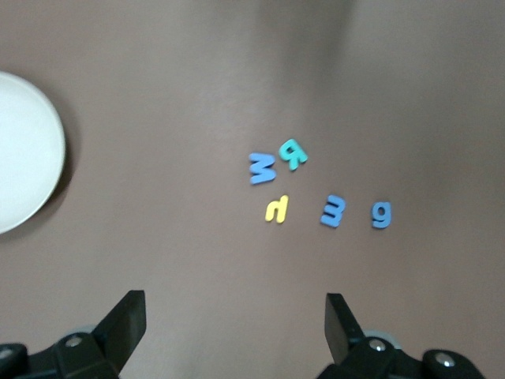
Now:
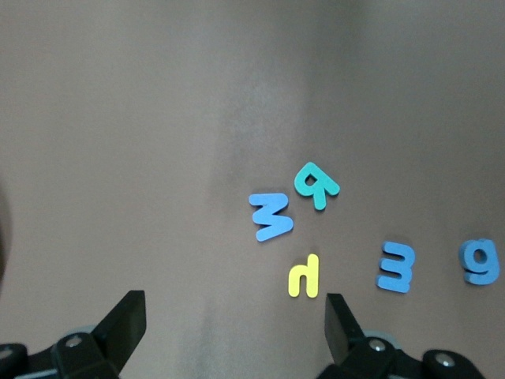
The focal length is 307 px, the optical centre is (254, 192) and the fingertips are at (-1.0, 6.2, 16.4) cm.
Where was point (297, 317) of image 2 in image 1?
[268, 235]
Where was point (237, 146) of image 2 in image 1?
[246, 122]
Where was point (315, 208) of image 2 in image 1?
[289, 169]
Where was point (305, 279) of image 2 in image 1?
[277, 211]
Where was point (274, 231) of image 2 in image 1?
[262, 178]
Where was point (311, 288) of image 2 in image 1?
[280, 217]
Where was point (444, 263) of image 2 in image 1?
[361, 212]
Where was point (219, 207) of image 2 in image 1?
[229, 159]
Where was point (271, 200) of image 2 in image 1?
[263, 159]
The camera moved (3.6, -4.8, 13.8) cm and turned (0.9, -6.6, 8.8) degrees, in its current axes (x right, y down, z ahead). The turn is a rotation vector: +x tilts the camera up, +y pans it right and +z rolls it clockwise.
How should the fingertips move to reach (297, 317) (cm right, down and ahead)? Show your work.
In image 1: (268, 235)
Lens distortion: small
Corrected for the turn = (268, 235) rotated by (-0.9, 6.6, -8.8) degrees = (311, 235)
Parallax in y = 235 − 317 = -82 px
Pixels from centre = 235 − 192 = 43 px
Depth = (focal length × move down − pixels from centre × move ahead) ÷ parallax = (307 × (-4.8) − 43 × 13.8) ÷ (-82) = (-1473.6 − 593.4) ÷ (-82) = -2067 ÷ (-82) = 25.2 cm
Right of the camera = (x − centre x) × depth ÷ focal length = (297 − 254) × 25.2 ÷ 307 = 3.5 cm
Down from the camera = (y − centre y) × depth ÷ focal length = (317 − 192) × 25.2 ÷ 307 = 10.3 cm
Offset = (right, down, depth) − fingertips = (3.5, 10.3, 25.2) − (-1.0, 6.2, 16.4) = (4.5, 4.1, 8.8) cm
Between the fingers? no
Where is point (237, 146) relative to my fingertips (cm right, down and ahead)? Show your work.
In image 1: (246, 122)
Lens distortion: small
Corrected for the turn = (246, 122) rotated by (-0.9, 6.6, -8.8) degrees = (271, 126)
Parallax in x = 271 − 237 = 34 px
Pixels from centre = 271 − 254 = 17 px
Depth = (focal length × move right − pixels from centre × move ahead) ÷ parallax = (307 × 3.6 − 17 × 13.8) ÷ 34 = (1105.2 − 234.6) ÷ 34 = 870.6 ÷ 34 = 25.6 cm
Right of the camera = (x − centre x) × depth ÷ focal length = (237 − 254) × 25.6 ÷ 307 = -1.4 cm
Down from the camera = (y − centre y) × depth ÷ focal length = (146 − 192) × 25.6 ÷ 307 = -3.8 cm
Offset = (right, down, depth) − fingertips = (-1.4, -3.8, 25.6) − (-1.0, 6.2, 16.4) = (-0.4, -10.0, 9.2) cm
Between the fingers? no
